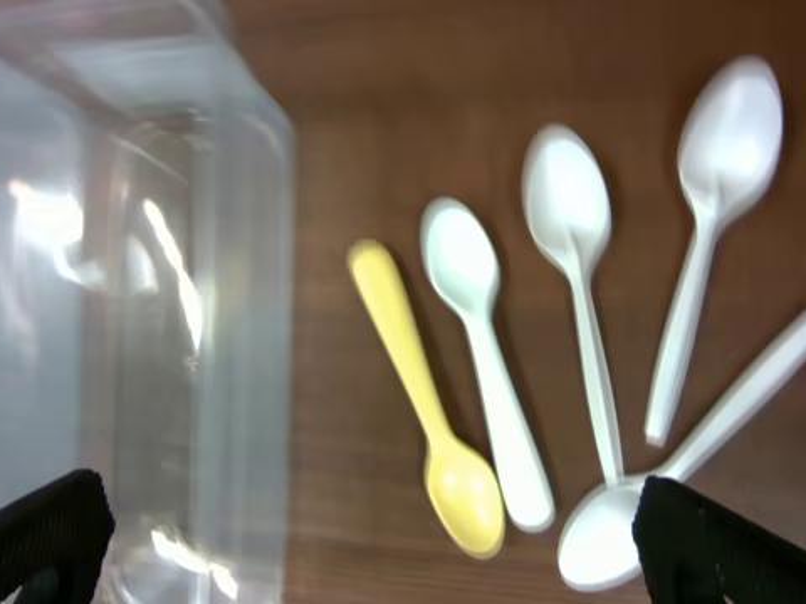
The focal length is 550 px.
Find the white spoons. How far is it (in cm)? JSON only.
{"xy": [486, 363], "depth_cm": 26.4}
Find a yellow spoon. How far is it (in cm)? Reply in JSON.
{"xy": [425, 403], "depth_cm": 26.8}
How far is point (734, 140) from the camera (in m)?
0.243
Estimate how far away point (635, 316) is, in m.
0.254
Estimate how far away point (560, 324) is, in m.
0.262
